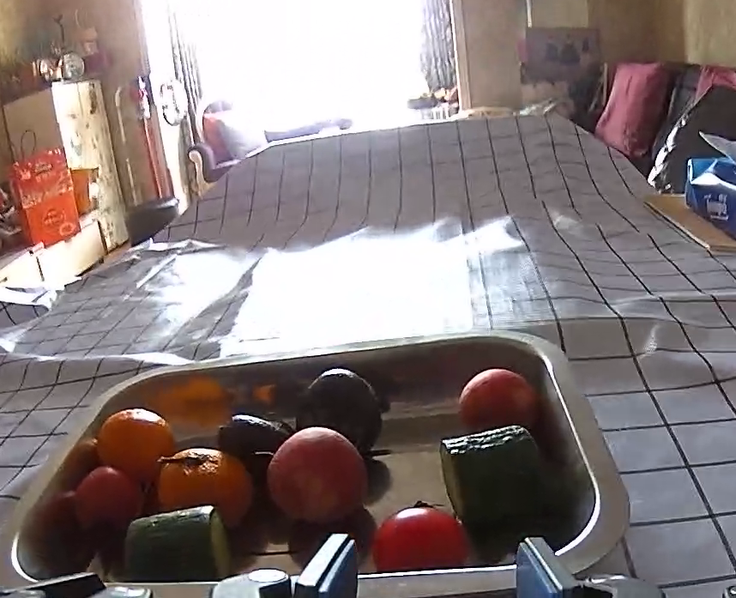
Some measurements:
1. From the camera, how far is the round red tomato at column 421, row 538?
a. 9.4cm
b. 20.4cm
b
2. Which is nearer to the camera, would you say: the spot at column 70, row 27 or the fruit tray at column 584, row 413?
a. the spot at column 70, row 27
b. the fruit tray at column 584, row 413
b
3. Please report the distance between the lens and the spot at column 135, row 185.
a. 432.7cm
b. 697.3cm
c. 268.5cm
a
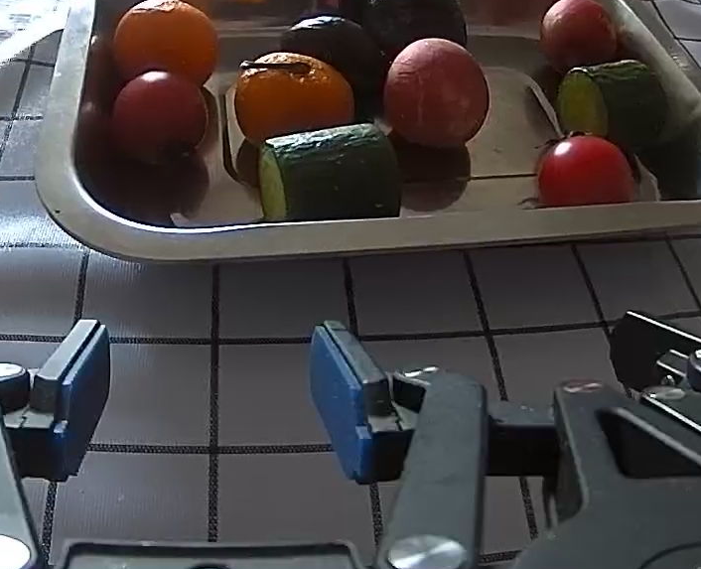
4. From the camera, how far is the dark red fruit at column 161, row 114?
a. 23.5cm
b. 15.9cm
a
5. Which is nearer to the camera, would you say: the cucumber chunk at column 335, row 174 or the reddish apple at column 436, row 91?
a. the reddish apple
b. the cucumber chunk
b
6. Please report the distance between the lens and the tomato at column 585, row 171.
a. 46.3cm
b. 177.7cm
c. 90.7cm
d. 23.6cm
d
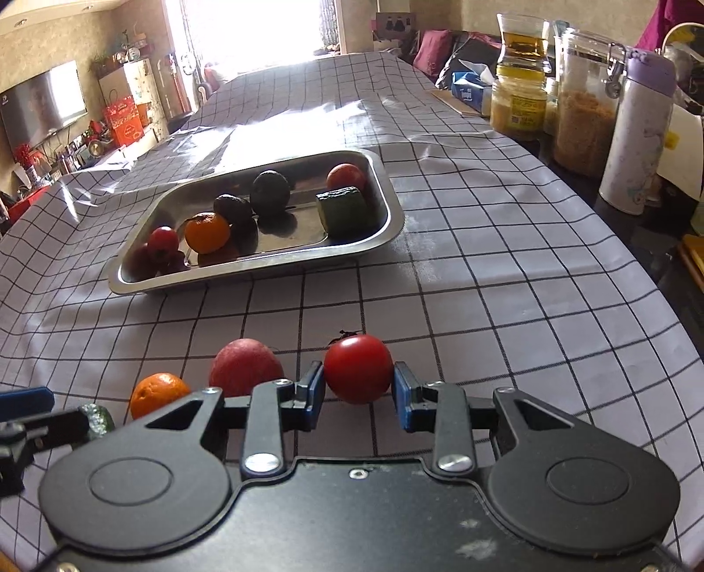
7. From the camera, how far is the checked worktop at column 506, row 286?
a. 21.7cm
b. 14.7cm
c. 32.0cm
a
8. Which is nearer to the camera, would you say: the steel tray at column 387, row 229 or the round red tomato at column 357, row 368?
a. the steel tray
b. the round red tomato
b
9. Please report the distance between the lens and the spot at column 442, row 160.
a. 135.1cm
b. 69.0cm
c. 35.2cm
c
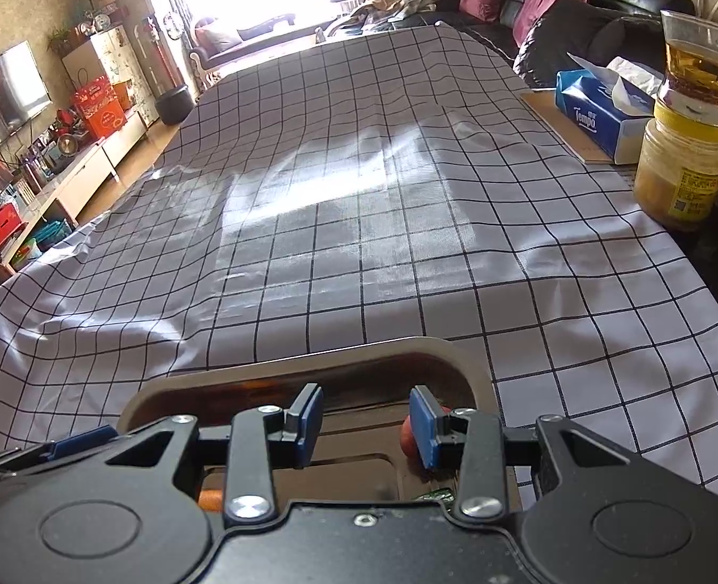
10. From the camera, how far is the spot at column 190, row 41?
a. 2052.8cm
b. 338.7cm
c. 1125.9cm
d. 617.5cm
b
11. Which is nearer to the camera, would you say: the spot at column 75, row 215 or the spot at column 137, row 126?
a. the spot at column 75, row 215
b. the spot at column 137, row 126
a
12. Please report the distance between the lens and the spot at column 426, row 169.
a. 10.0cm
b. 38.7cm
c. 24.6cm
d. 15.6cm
b
